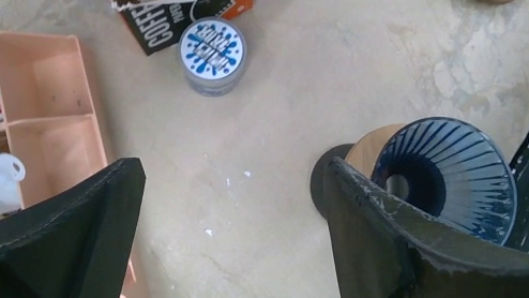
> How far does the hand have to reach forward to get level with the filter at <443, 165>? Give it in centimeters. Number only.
8.7
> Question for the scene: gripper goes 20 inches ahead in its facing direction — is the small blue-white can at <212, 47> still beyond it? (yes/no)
no
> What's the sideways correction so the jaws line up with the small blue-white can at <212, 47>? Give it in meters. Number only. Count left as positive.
+0.029
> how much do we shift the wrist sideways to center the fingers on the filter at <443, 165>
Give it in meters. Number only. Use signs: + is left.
-0.150
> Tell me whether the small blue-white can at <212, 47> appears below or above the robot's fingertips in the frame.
above
